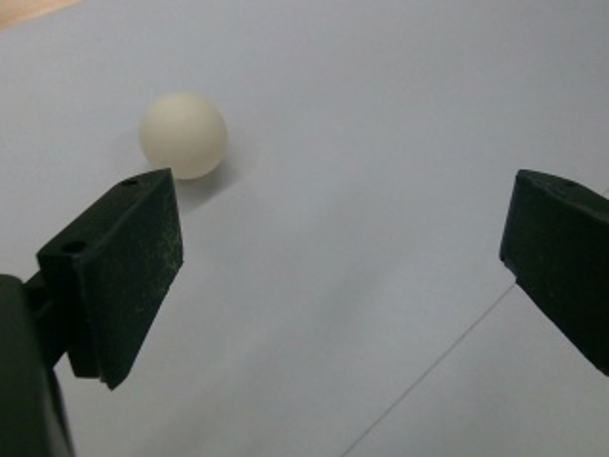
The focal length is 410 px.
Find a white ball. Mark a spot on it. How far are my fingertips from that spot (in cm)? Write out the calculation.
Where the fingertips would meet: pixel (333, 210), depth ≈ 10.8 cm
White ball: pixel (183, 128), depth ≈ 17.8 cm
Forward = object depth - fingertip depth = 17.8 - 10.8 = 7.0 cm
Right of the fingertips ≈ -6.2 cm
Down from the fingertips ≈ -3.9 cm
Distance = √(forward² + right² + down²) = √(7.0² + (-6.2)² + (-3.9)²) = 10.1 cm
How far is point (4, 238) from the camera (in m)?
0.181
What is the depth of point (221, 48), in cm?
25.1
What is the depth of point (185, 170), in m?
0.186
